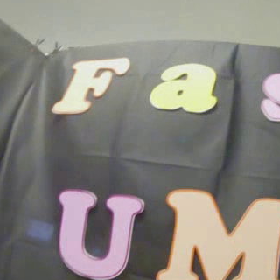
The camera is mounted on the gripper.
I want to know how far pixel [143, 20] is from the camera. Answer in cm. Leave out the unit.

206.8

I want to know how far pixel [252, 268] is from the camera. Answer in cm. Leave out the unit.

59.0

I want to know how far pixel [213, 153] is from the camera. Answer in cm. Leave out the unit.

77.2

I want to know how far pixel [88, 133] is from the camera. Answer in cm. Leave out the unit.

94.4

I want to know how far pixel [101, 255] is from the camera. Answer in cm. Leave out the unit.

73.4

I want to know how far pixel [133, 263] is from the camera. Answer in cm. Leave out the unit.

69.8

distance camera pixel [70, 25]
Answer in cm. Leave out the unit.

217.9

